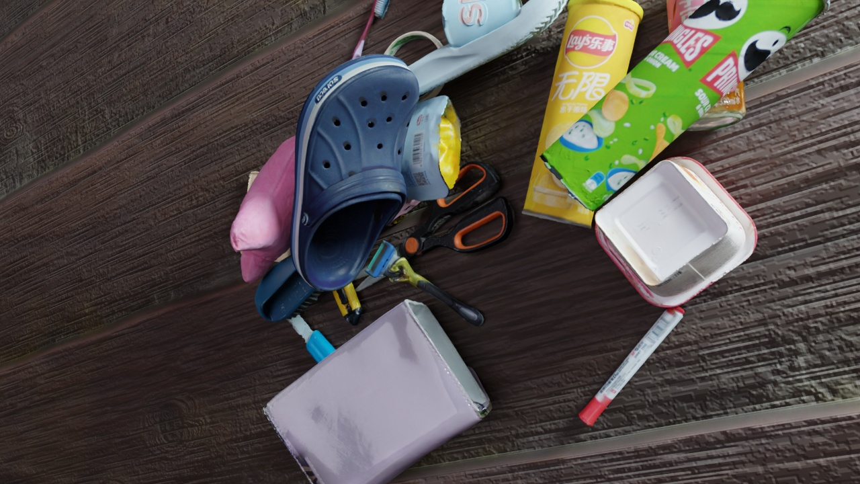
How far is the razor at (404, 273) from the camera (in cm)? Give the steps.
Edge pixels: (379, 246), (482, 324)
True size across the view ≈ 14.4 cm
Apparent size = √((482 − 379)² + (324 − 246)²) = 129 px
Focal length ≈ 620 px
Depth = focal length × true size / apparent size = 620 × 14.4 / 129 = 69.2 cm
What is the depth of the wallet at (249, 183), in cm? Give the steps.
Edge pixels: (249, 172), (283, 259)
True size across the view ≈ 12.2 cm
Apparent size = √((283 − 249)² + (259 − 172)²) = 93 px
Depth = focal length × true size / apparent size = 620 × 12.2 / 93 = 81.3 cm
